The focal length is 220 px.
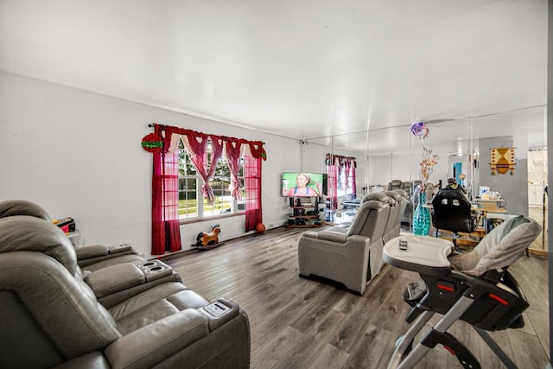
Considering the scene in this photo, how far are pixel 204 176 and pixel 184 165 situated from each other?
1.36 ft

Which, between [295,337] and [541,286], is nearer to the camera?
[295,337]

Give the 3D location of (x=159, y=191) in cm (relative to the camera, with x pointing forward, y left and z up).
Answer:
(361, 192, -11)

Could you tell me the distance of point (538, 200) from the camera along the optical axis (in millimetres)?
7195

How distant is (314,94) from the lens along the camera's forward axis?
3102 mm

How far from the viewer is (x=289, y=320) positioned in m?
2.03

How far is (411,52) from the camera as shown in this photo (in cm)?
206

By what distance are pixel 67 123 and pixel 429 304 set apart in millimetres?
4217

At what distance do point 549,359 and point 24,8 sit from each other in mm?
4222

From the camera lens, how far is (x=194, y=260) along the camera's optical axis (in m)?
3.53

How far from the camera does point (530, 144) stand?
6.96 m

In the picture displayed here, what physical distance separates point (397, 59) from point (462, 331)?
2.55 m

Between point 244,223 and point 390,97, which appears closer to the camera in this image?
point 390,97

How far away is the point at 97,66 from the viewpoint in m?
2.32

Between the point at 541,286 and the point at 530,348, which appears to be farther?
the point at 541,286

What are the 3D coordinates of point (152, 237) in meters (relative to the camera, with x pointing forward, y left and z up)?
(3.61, 2.03, -0.86)

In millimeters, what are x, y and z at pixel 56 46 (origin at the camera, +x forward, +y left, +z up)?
(1976, 1973, 1240)

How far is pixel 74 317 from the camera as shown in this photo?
0.76 metres

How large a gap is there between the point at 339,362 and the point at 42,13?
327cm

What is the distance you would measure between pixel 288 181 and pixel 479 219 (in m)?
4.09

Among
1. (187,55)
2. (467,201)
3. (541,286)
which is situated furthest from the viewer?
(467,201)

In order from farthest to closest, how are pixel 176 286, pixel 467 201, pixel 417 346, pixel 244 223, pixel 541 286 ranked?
pixel 244 223
pixel 467 201
pixel 541 286
pixel 176 286
pixel 417 346

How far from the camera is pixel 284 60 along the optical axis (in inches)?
86.7
